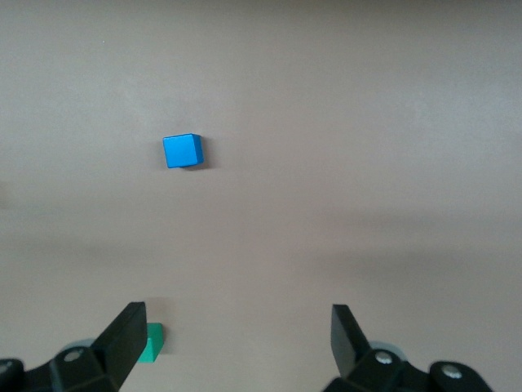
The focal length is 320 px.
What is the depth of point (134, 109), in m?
0.536
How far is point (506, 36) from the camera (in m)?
0.502
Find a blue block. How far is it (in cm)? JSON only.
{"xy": [183, 150], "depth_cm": 50.1}
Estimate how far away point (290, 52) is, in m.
0.515
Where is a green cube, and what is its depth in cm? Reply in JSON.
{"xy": [155, 330], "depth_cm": 57.8}
